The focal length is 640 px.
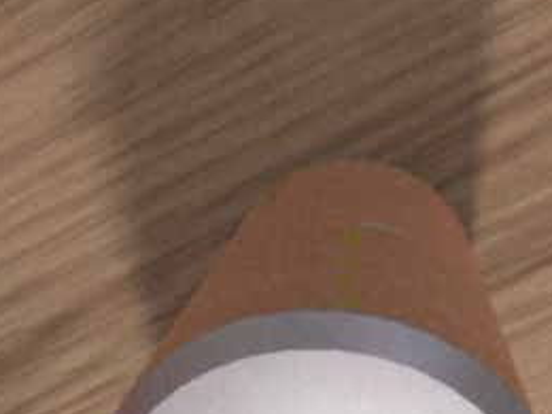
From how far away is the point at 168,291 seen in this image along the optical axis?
0.697 ft

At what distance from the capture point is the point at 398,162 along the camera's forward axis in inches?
7.40

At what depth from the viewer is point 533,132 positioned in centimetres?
17.9

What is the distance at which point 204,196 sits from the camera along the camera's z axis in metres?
0.20

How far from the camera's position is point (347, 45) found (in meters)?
0.18
